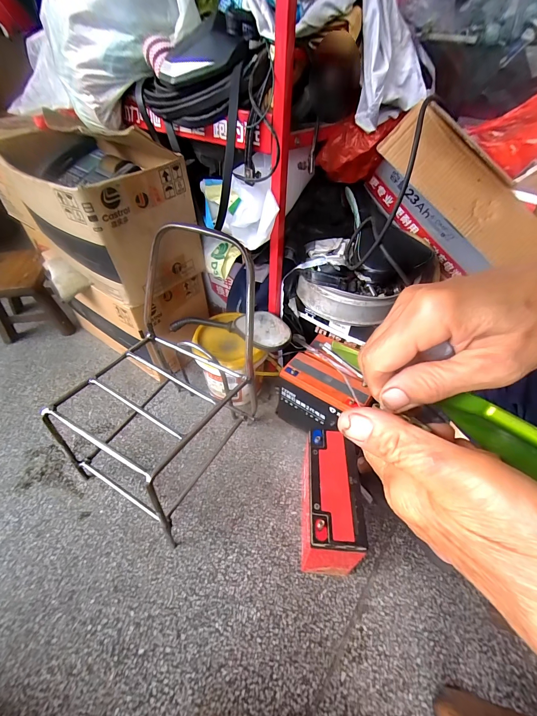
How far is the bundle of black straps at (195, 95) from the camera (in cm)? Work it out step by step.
Edge pixels: (141, 99), (251, 68)
Real span: about 19.7 cm
Span in the image = sqrt((251 - 141)^2 + (99 - 68)^2) = 114 px
Focal length: about 310 px
Depth = focal length * real span / span in the image = 310 * 19.7 / 114 = 53.6 cm
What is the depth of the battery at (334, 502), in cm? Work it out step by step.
Edge pixels: (334, 430), (334, 574)
Real span: about 25.1 cm
Span in the image = 574 - 430 = 144 px
Depth = focal length * real span / span in the image = 310 * 25.1 / 144 = 54.0 cm
